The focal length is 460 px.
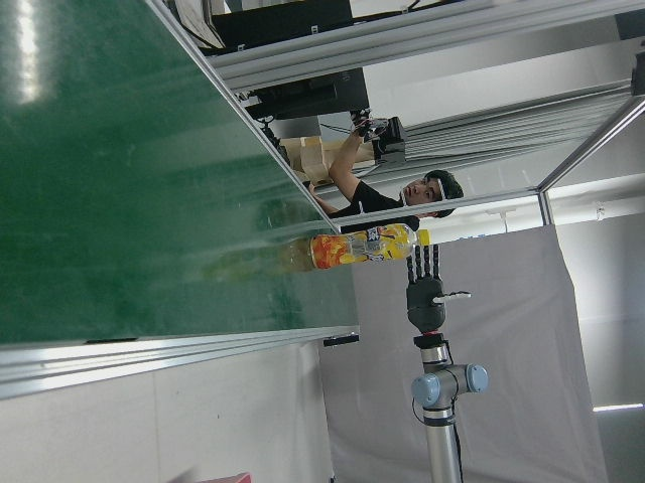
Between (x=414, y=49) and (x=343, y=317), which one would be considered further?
(x=343, y=317)

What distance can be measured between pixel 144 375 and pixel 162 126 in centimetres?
41.9

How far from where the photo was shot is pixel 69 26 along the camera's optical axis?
0.239 m

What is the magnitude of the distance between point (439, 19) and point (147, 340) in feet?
1.817

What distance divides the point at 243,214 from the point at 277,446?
81.7 centimetres

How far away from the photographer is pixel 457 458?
1185mm

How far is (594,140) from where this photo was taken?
1.252m

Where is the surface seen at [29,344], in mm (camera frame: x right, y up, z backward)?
(-119, -42, -188)

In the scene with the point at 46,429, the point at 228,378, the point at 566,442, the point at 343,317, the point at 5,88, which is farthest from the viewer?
the point at 566,442

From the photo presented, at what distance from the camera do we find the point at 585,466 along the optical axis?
152.8 cm

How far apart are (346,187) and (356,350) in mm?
690

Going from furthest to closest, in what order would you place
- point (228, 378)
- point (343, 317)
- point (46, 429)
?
1. point (343, 317)
2. point (228, 378)
3. point (46, 429)

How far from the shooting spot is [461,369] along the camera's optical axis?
127.4cm

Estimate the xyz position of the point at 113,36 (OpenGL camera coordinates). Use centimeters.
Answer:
(-12.7, 12.4, -28.0)

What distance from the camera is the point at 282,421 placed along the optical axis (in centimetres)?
118.8

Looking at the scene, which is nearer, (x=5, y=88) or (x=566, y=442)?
(x=5, y=88)

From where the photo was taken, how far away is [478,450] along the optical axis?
159.5 centimetres

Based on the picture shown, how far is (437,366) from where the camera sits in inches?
51.93

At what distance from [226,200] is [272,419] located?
81.8cm

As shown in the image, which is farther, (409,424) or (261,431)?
(409,424)

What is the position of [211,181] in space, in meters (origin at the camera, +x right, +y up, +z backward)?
(-0.098, 0.052, -0.405)

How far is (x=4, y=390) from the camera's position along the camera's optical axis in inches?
6.96

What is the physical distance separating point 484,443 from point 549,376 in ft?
1.050
